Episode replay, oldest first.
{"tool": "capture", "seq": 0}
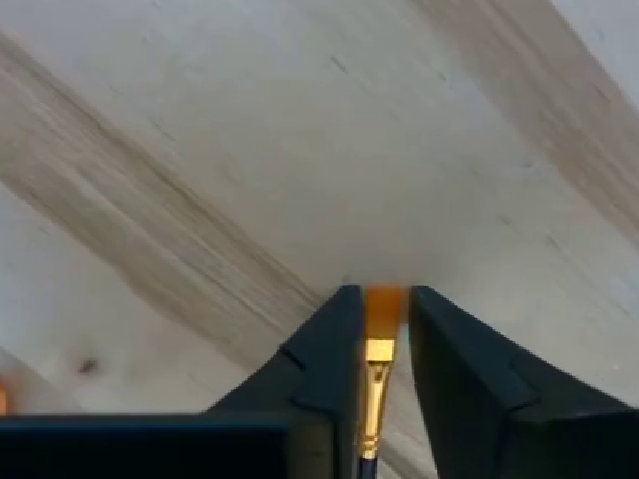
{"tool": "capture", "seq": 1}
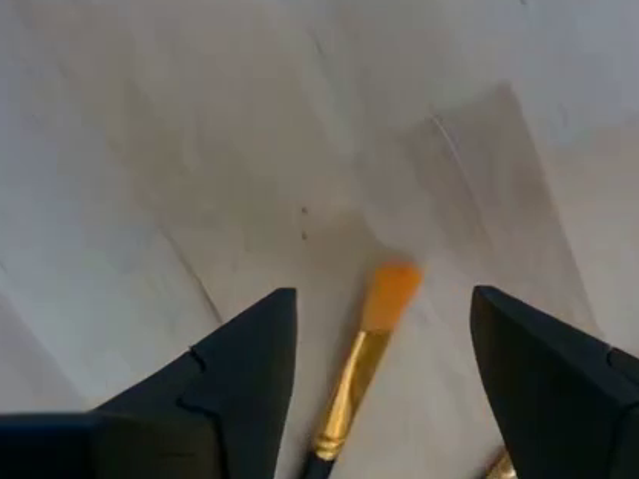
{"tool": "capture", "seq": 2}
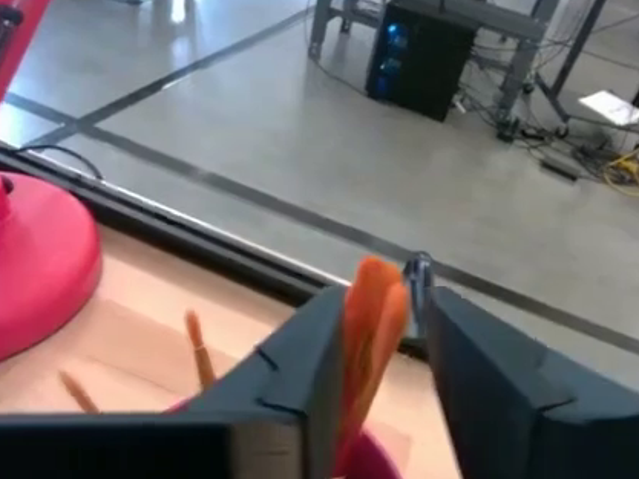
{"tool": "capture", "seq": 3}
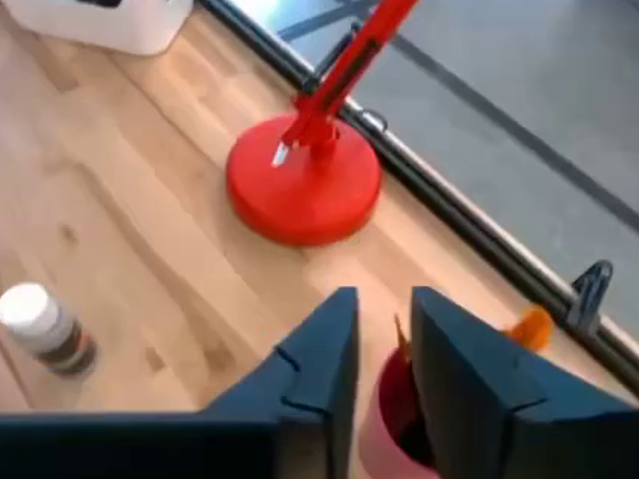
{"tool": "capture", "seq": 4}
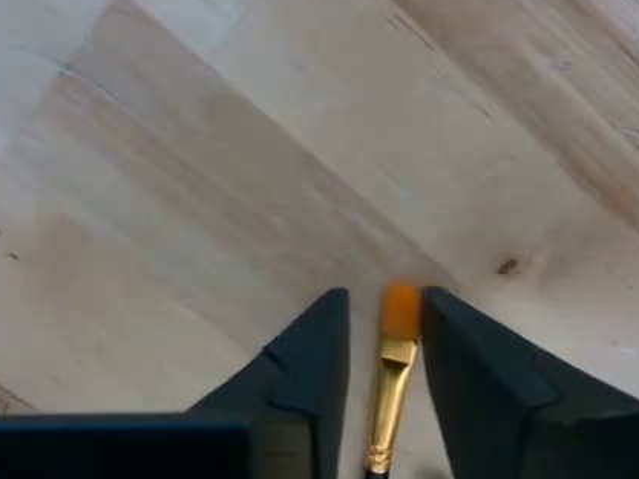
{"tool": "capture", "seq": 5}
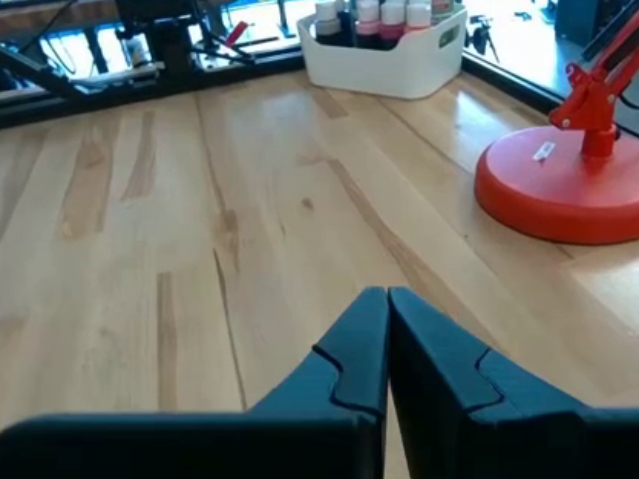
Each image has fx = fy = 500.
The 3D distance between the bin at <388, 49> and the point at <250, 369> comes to 44.1 centimetres.
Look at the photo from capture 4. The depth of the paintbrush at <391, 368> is 11.0 centimetres.
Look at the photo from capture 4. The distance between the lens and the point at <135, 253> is 10.7 centimetres.
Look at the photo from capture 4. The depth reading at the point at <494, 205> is 9.9 centimetres.
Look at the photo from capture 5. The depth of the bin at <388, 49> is 58.8 centimetres.
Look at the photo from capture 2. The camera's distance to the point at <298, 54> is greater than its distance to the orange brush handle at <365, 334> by 277.6 centimetres.
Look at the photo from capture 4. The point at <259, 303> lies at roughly 10.9 centimetres from the camera.
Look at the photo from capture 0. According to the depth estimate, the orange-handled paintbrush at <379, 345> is 9.5 centimetres from the camera.
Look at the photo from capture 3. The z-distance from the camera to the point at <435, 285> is 43.8 centimetres.
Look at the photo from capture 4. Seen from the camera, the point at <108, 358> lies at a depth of 11.6 centimetres.
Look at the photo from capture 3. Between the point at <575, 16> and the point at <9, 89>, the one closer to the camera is the point at <9, 89>.
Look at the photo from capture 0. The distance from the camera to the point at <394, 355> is 9.5 centimetres.
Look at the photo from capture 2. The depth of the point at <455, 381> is 8.6 centimetres.
